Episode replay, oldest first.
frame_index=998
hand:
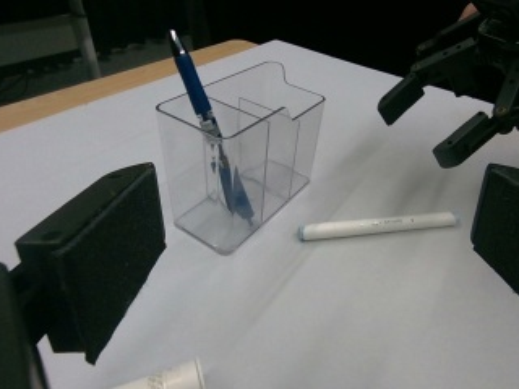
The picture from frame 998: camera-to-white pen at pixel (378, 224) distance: 28.4 centimeters
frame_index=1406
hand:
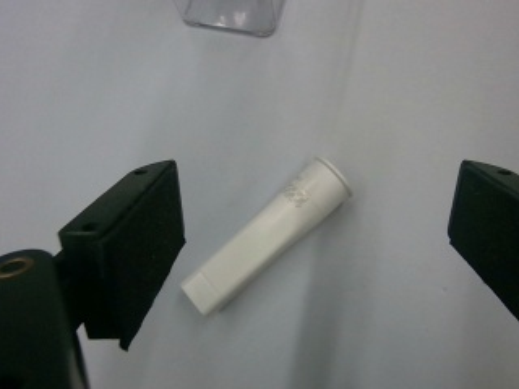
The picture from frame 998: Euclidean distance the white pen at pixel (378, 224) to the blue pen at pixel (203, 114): 16.3 centimeters
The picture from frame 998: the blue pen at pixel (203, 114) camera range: 24.3 centimeters
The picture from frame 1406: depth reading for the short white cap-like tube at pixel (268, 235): 15.9 centimeters
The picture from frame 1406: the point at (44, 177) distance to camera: 21.0 centimeters
